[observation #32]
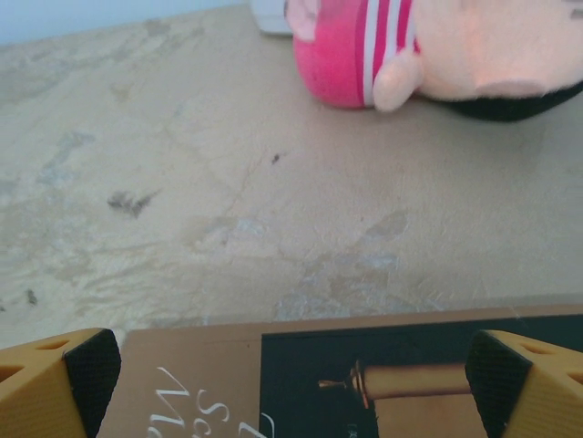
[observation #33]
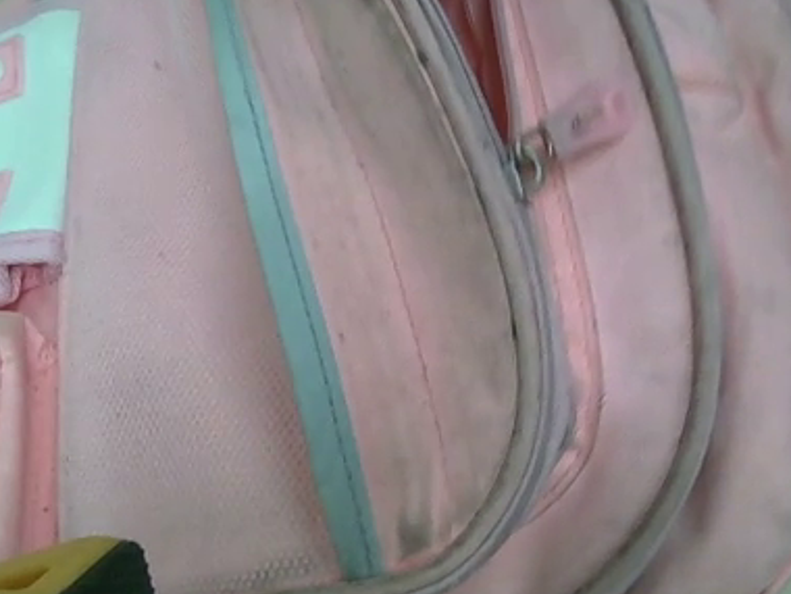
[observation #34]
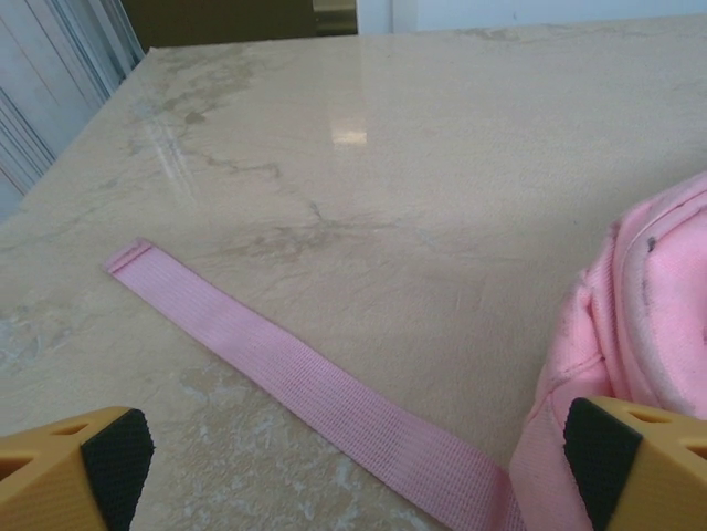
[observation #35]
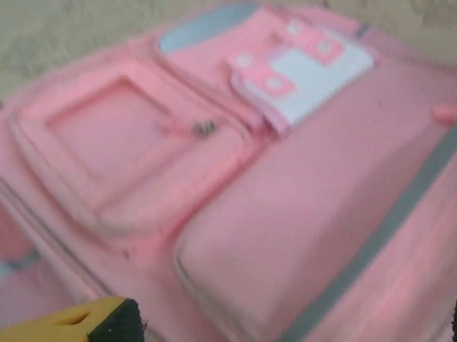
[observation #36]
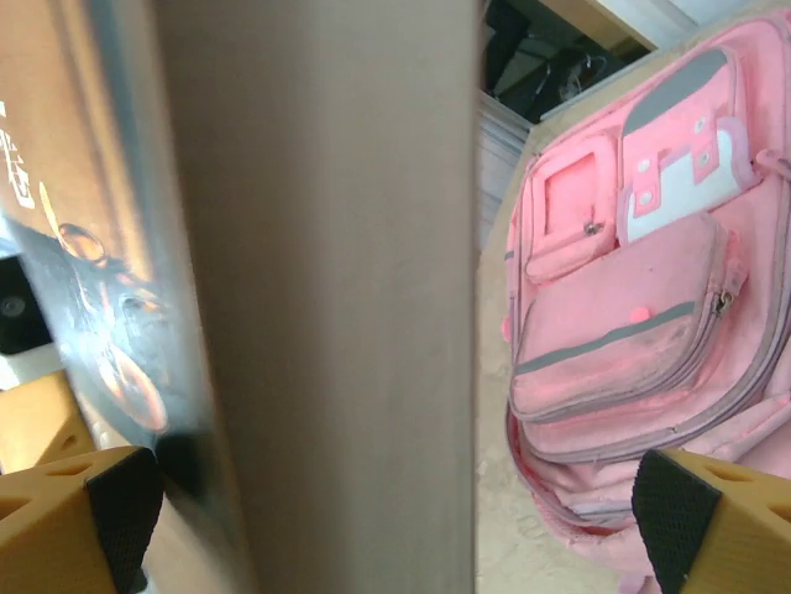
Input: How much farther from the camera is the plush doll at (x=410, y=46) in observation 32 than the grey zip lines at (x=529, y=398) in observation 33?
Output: 0.051 meters.
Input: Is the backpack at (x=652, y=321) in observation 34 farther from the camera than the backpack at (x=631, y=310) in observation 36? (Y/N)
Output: N.
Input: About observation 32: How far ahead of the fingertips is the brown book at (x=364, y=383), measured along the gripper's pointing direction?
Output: 0.026 meters.
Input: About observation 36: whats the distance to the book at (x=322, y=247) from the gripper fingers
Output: 0.048 meters.
